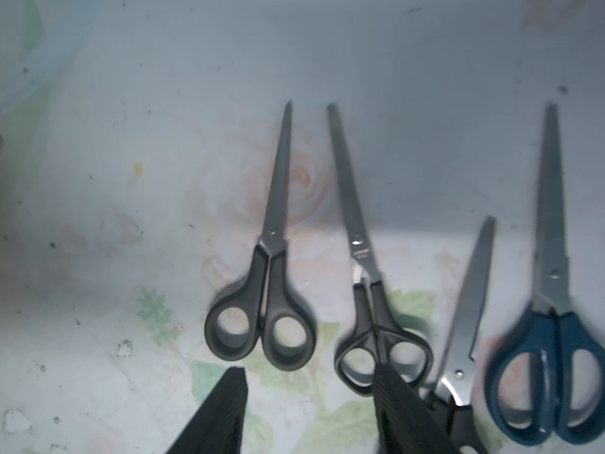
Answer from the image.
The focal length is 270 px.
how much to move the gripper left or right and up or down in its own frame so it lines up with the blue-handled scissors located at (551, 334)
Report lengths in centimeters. right 13.5, then down 2.9
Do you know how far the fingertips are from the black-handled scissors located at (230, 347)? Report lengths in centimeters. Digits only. 8.7
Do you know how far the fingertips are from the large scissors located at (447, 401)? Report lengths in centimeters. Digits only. 11.7
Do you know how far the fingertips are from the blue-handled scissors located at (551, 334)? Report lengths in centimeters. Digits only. 14.4
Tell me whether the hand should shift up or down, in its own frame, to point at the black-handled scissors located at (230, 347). down
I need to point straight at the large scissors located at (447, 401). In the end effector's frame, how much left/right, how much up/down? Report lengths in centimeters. right 8.6, then down 7.2
